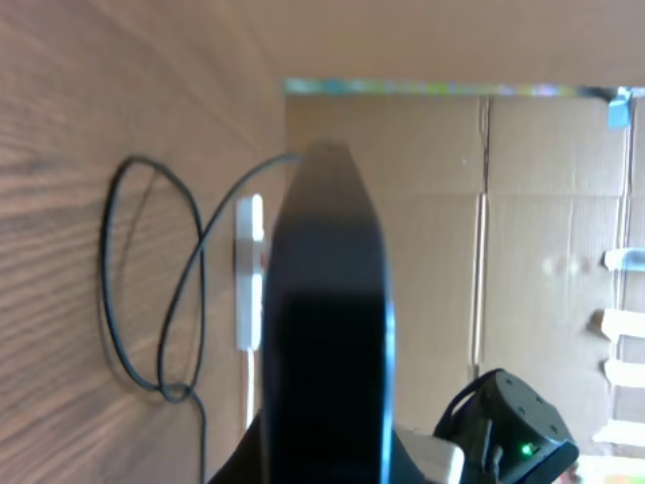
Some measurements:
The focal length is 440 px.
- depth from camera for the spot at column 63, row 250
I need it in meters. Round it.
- Roughly 0.23 m.
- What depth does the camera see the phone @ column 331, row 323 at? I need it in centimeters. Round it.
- Depth: 5 cm.
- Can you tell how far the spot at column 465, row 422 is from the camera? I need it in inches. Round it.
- I'd say 12 in.
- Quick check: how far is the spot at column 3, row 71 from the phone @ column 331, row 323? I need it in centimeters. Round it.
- I get 22 cm.
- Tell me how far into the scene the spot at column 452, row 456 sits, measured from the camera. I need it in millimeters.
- I'd estimate 215 mm.
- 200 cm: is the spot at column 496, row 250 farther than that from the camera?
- No
